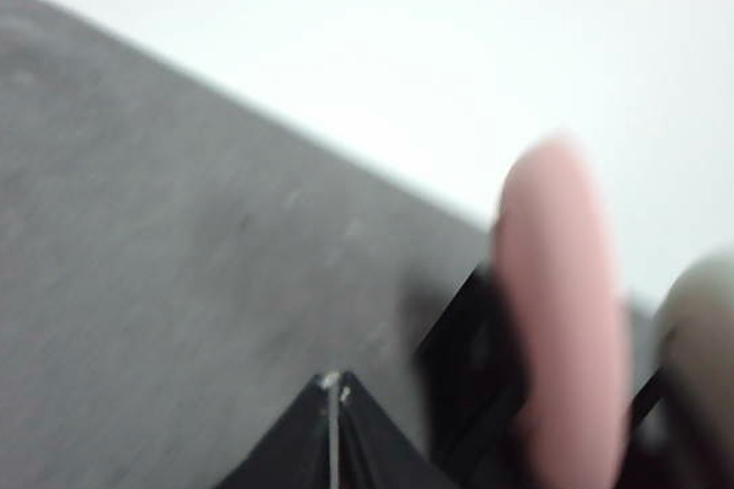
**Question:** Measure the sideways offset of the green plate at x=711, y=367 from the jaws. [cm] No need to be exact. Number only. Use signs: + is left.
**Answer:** -22

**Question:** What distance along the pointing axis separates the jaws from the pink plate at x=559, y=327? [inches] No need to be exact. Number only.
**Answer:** 6

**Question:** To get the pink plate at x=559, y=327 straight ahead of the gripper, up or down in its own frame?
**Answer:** down

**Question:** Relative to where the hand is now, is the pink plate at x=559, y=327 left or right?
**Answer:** right

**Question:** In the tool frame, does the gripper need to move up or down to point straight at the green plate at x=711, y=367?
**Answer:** down

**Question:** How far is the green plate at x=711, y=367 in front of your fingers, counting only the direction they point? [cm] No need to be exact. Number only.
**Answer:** 20

